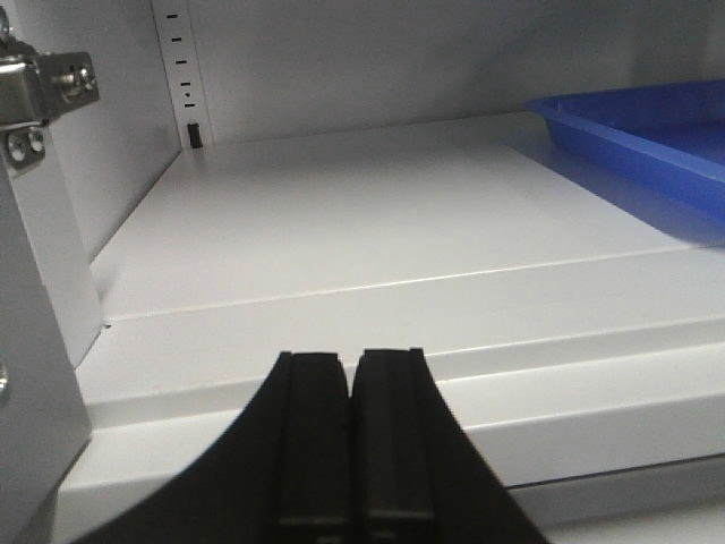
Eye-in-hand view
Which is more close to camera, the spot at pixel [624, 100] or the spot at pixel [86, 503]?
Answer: The spot at pixel [86, 503].
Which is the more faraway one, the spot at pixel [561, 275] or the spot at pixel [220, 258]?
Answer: It's the spot at pixel [220, 258].
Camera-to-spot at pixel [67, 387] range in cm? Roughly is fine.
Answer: Roughly 17 cm.
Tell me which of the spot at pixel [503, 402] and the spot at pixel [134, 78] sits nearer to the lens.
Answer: Should be the spot at pixel [503, 402].
